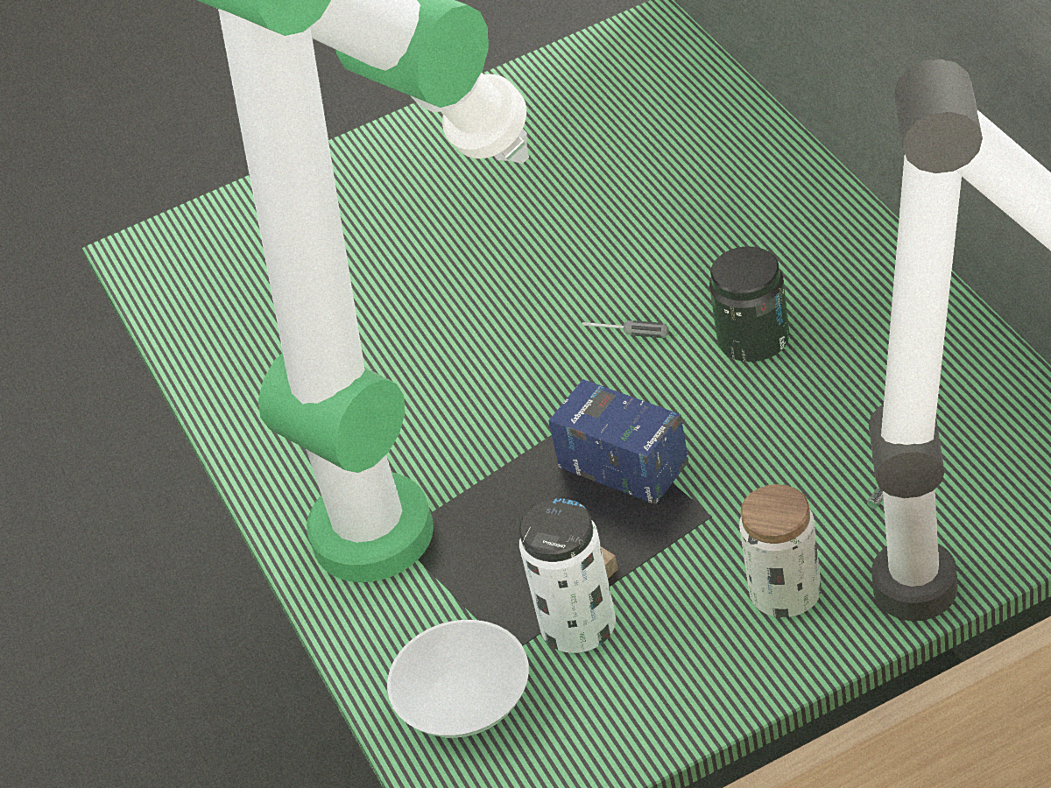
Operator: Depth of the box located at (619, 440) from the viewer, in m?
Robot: approximately 2.26 meters
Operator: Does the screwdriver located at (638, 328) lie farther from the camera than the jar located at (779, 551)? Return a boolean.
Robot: true
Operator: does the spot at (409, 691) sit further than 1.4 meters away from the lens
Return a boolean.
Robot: true
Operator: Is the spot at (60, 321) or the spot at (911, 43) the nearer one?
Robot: the spot at (911, 43)
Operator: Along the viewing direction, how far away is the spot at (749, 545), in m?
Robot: approximately 2.10 meters
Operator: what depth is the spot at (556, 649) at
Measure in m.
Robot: approximately 2.17 meters
